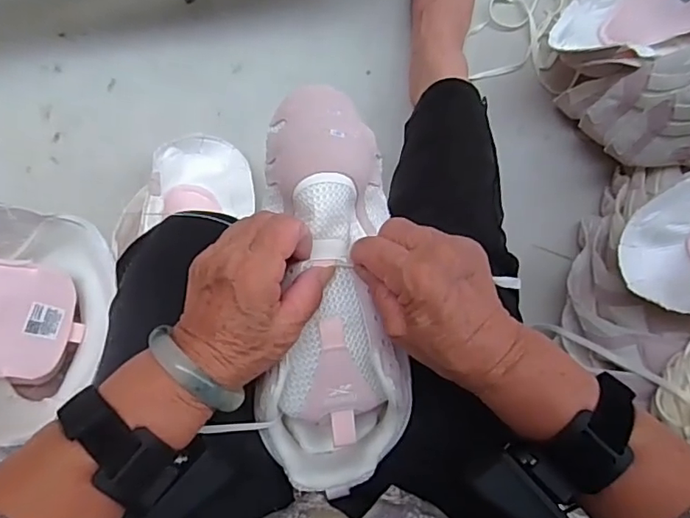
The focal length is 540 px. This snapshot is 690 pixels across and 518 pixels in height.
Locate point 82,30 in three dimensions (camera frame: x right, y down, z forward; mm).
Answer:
(-331, -287, 685)

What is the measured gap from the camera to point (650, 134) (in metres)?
0.608

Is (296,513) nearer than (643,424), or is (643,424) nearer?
(643,424)

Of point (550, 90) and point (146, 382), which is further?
point (550, 90)

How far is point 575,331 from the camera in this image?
0.692m

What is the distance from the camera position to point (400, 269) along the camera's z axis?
0.303 metres

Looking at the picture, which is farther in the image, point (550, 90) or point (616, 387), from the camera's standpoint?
point (550, 90)

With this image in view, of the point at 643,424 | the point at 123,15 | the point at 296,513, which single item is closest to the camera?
the point at 643,424

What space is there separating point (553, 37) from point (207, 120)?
45.0 cm

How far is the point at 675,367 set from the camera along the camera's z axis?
0.589 metres

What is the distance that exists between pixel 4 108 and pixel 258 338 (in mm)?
609

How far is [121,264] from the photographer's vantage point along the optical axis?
0.414 metres

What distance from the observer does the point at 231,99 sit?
2.379ft

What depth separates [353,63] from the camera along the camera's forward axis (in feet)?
2.411

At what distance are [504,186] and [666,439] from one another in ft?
1.691

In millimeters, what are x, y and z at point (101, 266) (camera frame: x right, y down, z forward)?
(-203, 6, 455)

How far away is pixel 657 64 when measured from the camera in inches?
23.17

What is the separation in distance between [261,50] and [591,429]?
61.9 cm

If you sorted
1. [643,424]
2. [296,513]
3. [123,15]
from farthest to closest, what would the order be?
[123,15]
[296,513]
[643,424]

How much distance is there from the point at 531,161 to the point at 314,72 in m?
0.318

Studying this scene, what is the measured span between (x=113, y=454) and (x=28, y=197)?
0.571m

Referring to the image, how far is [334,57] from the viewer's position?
732mm

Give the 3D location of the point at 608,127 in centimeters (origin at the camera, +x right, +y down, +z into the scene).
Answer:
(32.0, -16.0, 65.5)
